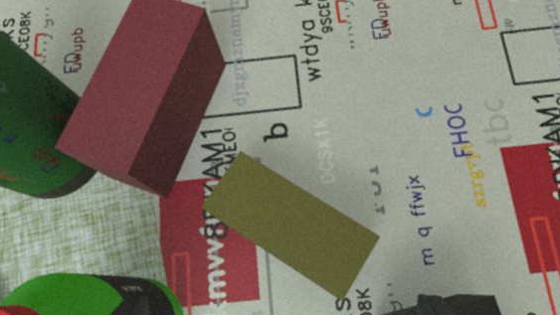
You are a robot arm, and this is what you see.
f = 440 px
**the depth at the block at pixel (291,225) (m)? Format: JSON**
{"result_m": 0.208}

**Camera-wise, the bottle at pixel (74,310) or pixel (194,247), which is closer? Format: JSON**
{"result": "bottle at pixel (74,310)"}

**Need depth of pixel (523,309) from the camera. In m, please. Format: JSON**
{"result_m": 0.221}

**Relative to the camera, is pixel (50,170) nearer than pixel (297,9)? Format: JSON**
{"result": true}

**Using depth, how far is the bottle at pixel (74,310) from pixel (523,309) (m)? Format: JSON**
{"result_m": 0.209}

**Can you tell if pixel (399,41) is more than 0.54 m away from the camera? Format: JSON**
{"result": false}

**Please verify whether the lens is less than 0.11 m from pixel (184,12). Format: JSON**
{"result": false}

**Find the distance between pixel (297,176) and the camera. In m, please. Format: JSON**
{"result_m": 0.248}

